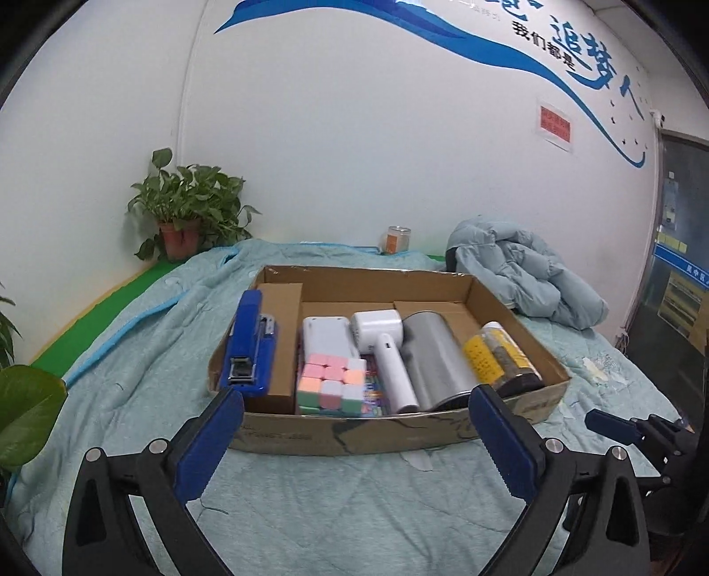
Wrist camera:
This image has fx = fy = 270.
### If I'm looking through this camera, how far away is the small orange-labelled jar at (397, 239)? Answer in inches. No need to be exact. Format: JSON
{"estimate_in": 35}

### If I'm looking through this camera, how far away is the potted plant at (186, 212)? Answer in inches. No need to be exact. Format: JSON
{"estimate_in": 24}

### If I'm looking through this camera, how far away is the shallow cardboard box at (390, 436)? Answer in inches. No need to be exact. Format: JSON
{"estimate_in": 9}

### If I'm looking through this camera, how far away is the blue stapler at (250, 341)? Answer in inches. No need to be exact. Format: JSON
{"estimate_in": 10}

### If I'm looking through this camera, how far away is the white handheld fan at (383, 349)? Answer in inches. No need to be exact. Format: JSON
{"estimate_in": 12}

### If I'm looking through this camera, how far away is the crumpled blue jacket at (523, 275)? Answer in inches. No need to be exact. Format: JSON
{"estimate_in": 22}

